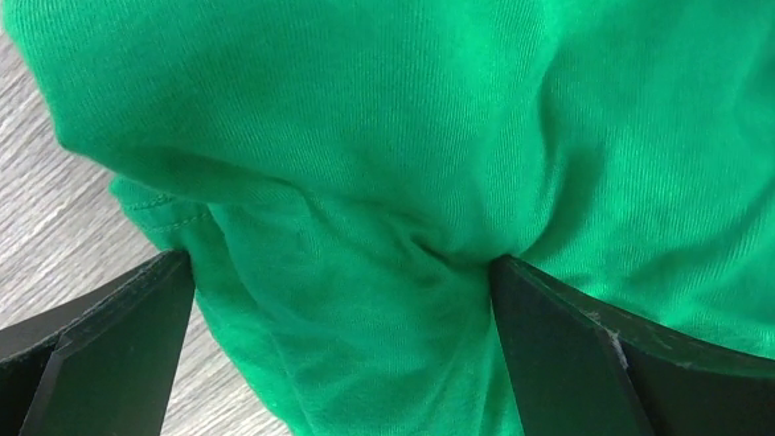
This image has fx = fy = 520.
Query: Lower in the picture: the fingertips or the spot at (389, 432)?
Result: In the picture, the spot at (389, 432) appears lower than the fingertips.
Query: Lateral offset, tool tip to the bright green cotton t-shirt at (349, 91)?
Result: Something like 3mm to the right.
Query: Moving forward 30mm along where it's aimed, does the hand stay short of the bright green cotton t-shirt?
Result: No
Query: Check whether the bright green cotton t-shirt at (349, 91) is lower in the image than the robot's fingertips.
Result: No.
